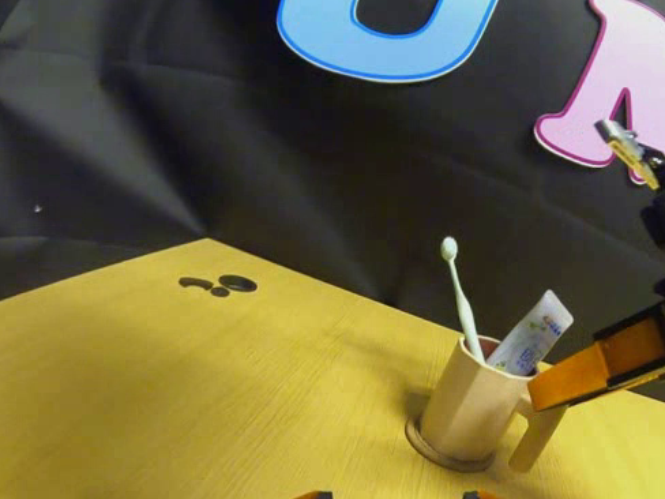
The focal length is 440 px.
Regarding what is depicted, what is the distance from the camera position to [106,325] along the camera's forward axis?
1.288 feet

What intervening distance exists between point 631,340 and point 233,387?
32.3 cm

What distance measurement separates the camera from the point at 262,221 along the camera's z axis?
0.687 m

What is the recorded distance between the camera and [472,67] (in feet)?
1.643

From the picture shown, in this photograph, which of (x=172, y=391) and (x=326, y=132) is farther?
(x=326, y=132)

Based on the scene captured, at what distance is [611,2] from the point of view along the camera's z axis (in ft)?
1.351

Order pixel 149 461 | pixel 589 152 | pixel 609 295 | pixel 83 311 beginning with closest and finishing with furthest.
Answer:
pixel 149 461, pixel 83 311, pixel 589 152, pixel 609 295

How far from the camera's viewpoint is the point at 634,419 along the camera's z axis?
1.592ft

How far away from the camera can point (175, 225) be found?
0.704m

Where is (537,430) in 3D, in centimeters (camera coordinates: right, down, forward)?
(16.2, 16.3, 29.3)

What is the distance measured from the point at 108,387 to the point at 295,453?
165 mm

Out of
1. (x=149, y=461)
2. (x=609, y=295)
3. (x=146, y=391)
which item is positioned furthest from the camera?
(x=609, y=295)

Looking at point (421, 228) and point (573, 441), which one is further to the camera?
point (421, 228)

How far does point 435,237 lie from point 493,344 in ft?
0.874

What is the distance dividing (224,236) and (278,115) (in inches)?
9.67

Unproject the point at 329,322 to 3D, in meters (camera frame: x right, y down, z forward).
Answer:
(-0.006, 0.107, 0.561)

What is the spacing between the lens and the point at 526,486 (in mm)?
315

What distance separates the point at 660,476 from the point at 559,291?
0.337 m

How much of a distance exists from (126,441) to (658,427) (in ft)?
2.298

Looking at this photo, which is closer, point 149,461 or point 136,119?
point 149,461

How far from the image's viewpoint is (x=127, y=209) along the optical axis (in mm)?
673

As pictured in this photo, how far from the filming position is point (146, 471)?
23.9 centimetres

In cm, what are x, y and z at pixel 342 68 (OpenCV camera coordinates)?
(0.4, -27.3, 53.7)
